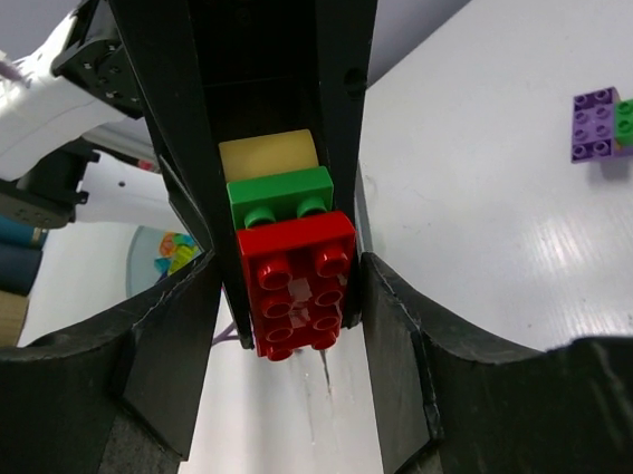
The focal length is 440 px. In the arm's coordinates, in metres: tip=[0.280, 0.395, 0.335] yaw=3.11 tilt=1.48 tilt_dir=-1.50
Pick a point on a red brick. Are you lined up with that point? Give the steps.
Red brick: at (295, 284)
Spot straight below the gripper: (290, 258)
Error right in the image ≈ 0.012 m
Error up in the image ≈ -0.015 m
Image right, in the arm's axes = (cos(yaw), sin(yaw)) = (cos(3.11), sin(3.11)) = (-1.000, 0.032)
Image up, in the arm's axes = (-sin(yaw), cos(yaw)) = (-0.032, -1.000)
Move = error right × image right + error up × image up = 0.012 × (-1.000, 0.032) + (-0.015) × (-0.032, -1.000) = (-0.012, 0.015) m
Goal = tip + move = (0.280, 0.395) + (-0.012, 0.015) = (0.268, 0.410) m
Length of the move = √((-0.012)² + 0.015²) = 0.019 m
Lined up (within 0.02 m)? 0.019 < 0.02, so yes
